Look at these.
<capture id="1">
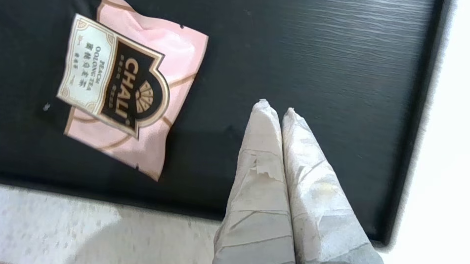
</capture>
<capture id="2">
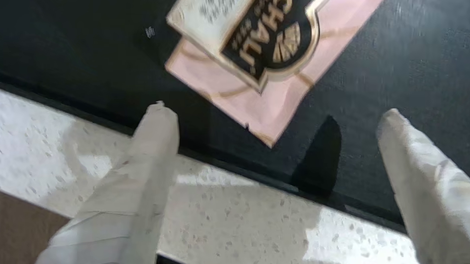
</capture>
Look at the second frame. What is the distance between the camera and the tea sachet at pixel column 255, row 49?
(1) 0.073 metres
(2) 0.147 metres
(2) 0.147 metres
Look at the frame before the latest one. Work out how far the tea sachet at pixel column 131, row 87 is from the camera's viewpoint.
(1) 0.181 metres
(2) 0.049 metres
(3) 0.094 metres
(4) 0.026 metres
(1) 0.181 metres
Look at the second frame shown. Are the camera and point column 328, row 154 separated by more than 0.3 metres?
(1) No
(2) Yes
(1) No
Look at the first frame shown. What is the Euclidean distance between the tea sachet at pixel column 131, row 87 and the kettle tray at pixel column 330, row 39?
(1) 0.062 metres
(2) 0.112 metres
(2) 0.112 metres
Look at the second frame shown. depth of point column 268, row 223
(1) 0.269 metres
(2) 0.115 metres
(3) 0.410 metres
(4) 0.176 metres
(4) 0.176 metres
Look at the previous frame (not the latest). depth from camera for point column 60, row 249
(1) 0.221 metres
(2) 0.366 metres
(1) 0.221 metres
